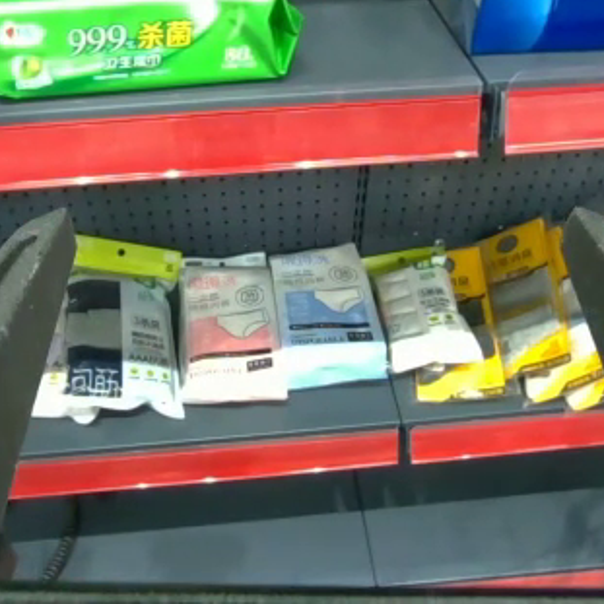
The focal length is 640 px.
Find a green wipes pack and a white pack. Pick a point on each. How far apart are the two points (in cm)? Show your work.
Green wipes pack: pixel (140, 8), depth ~ 36.6 cm
White pack: pixel (232, 342), depth ~ 73.8 cm
Offset across the image ~ 24.7 cm
Depth offset = 73.8 - 36.6 = 37.2 cm
Distance = sqrt(offset across the image**2 + depth offset**2) = sqrt(24.7**2 + 37.2**2) = 44.7 cm
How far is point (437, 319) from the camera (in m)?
0.755
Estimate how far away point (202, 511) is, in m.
1.039
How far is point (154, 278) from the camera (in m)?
0.807
